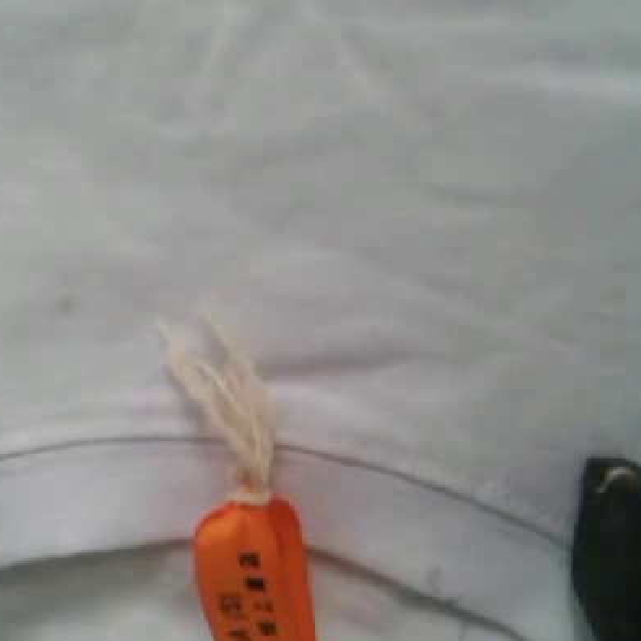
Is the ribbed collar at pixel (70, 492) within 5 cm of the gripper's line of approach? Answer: yes
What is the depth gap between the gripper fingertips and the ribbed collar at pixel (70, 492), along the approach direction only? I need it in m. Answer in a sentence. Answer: Only counting the approach direction, the ribbed collar at pixel (70, 492) is forward of the fingertip plane by 0.016 m.
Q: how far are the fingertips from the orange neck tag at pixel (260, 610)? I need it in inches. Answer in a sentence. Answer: Measured from the fingertips, the orange neck tag at pixel (260, 610) is 0.6 in away.
